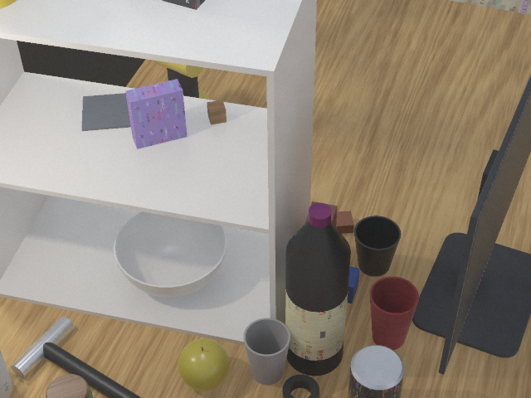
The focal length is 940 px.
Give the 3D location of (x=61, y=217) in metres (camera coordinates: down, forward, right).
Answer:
(0.032, 1.633, -0.355)

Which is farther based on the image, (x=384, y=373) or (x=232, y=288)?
(x=232, y=288)

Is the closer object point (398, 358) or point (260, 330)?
point (398, 358)

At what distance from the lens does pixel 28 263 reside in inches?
61.40

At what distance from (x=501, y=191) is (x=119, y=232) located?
0.61m

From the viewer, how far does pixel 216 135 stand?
1381 millimetres

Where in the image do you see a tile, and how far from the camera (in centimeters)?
(104, 112), 141.5 centimeters

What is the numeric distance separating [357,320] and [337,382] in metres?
0.12

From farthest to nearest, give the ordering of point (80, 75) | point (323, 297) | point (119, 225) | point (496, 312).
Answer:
point (80, 75), point (119, 225), point (496, 312), point (323, 297)

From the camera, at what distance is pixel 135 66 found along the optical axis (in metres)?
2.29

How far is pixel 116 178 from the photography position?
1.32m

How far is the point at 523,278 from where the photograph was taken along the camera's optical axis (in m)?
1.52

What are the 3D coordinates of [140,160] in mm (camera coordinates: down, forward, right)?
(-55, 1345, -179)

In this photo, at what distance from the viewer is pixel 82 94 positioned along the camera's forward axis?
145.2 cm

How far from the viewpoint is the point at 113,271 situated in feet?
5.07

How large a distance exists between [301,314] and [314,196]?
40.1cm

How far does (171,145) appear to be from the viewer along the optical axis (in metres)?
1.37

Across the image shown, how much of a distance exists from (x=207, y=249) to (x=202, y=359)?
0.821 ft
